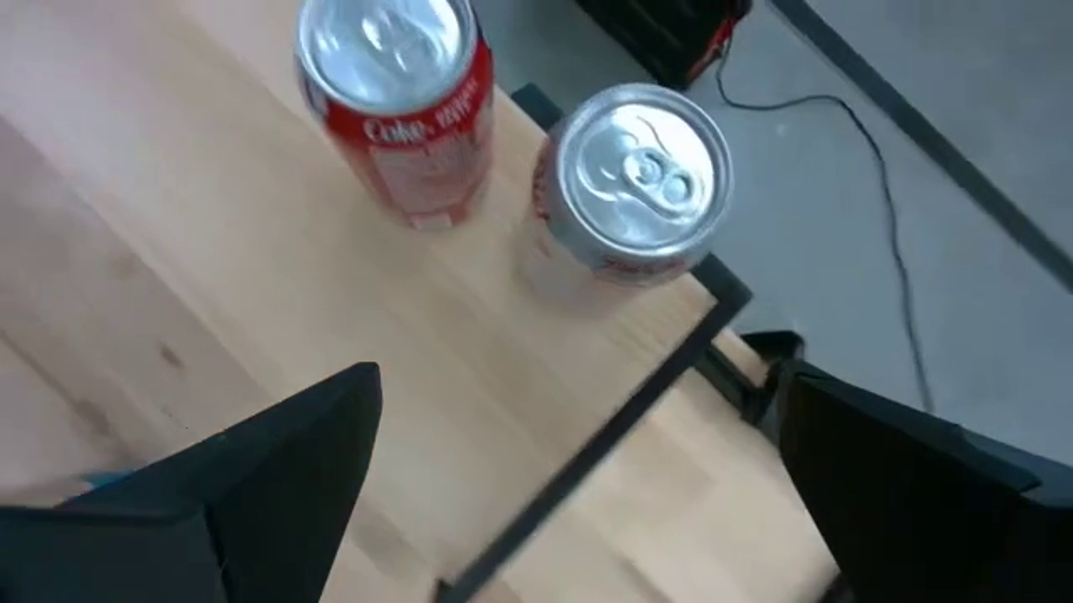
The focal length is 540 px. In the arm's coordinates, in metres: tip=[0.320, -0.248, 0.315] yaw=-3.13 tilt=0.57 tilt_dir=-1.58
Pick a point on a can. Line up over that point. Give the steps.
Can: at (631, 173)
Going straight down, the gripper lands at: (549, 405)
Error right in the image ≈ 0.020 m
Error up in the image ≈ 0.067 m
Image right, in the arm's axes = (cos(yaw), sin(yaw)) = (cos(-3.13), sin(-3.13)) = (-1.000, -0.012)
Image up, in the arm's axes = (-sin(yaw), cos(yaw)) = (0.012, -1.000)
Move = error right · image right + error up · image up = 0.020 · (-1.000, -0.012) + 0.067 · (0.012, -1.000) = (-0.019, -0.067) m
Target = tip + move = (0.320, -0.248) + (-0.019, -0.067) = (0.301, -0.315) m
Distance to move = √((-0.019)² + (-0.067)²) = 0.070 m
Lined up before moving (within 0.02 m)? 0.070 ≥ 0.02, so no
